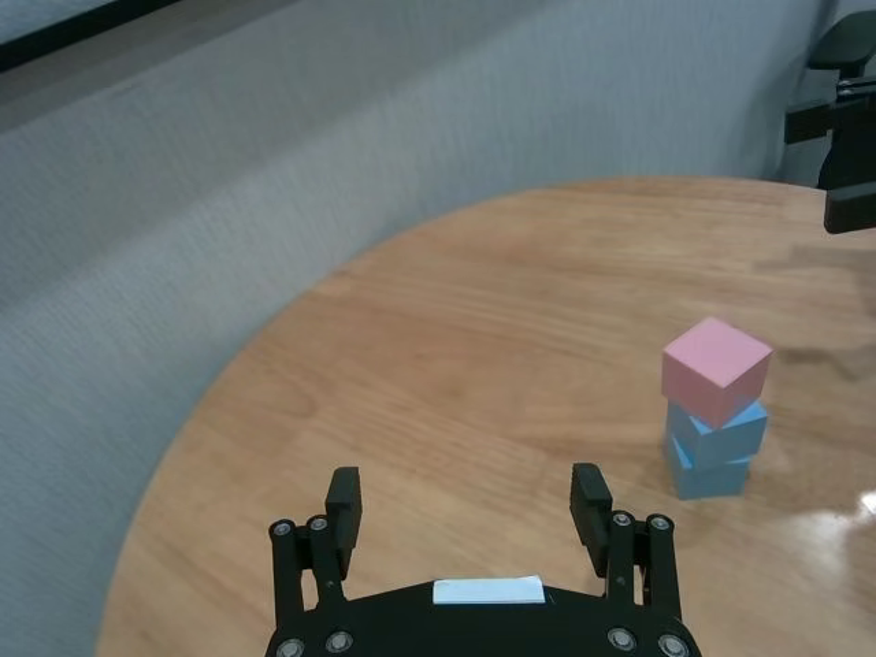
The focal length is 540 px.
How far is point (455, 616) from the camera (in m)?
0.108
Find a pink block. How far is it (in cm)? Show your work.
Pixel: (716, 366)
Edge pixels: (667, 346), (757, 396)
Size in pixels = sqrt((757 - 667)**2 + (396 - 346)**2) = 103 px
Real size ~ 4.4 cm
Depth = focal length * real size / size in pixels = 540 * 4.4 / 103 = 23.1 cm
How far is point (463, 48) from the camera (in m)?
0.511
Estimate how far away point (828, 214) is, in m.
0.229
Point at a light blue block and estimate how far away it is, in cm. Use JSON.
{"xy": [709, 448], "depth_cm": 24.1}
